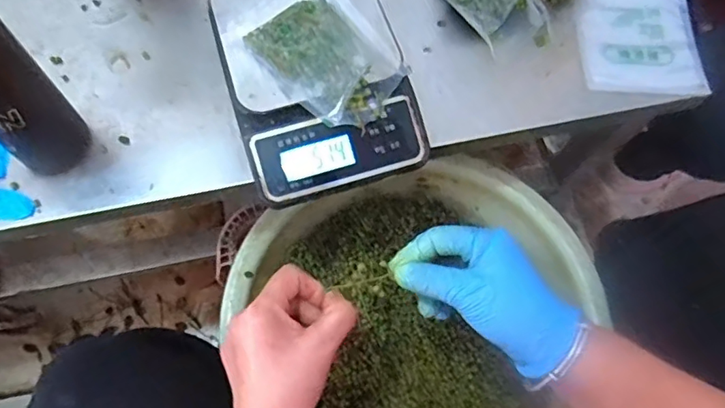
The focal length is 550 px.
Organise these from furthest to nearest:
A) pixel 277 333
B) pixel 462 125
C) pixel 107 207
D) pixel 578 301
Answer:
1. pixel 578 301
2. pixel 462 125
3. pixel 107 207
4. pixel 277 333

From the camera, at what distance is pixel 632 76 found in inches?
20.54

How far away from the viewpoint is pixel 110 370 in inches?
16.21

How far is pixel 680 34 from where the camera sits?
21.31 inches

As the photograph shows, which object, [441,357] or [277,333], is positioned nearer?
[277,333]

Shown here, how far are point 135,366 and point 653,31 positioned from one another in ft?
1.845

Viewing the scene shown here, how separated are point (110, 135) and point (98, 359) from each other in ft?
0.649

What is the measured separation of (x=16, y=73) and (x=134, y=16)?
0.183 m

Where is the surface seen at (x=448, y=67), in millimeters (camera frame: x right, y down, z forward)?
(81, -130, 523)

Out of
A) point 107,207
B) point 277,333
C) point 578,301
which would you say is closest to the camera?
point 277,333

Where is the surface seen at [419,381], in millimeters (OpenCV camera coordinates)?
(57, 179, 560)

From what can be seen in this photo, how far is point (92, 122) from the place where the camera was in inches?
19.24

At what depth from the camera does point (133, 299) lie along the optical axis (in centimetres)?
86.1

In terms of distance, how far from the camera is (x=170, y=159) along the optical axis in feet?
1.583

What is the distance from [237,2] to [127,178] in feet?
0.604

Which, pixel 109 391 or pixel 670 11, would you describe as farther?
pixel 670 11

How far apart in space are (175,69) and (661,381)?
0.462 metres

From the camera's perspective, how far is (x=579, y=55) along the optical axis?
0.527m

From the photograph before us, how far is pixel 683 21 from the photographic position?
54.6cm

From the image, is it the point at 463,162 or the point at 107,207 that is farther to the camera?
the point at 463,162

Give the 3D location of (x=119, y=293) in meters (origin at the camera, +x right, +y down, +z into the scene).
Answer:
(-0.390, 0.143, 0.862)

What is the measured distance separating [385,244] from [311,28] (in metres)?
0.270

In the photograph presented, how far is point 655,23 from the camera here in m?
0.545
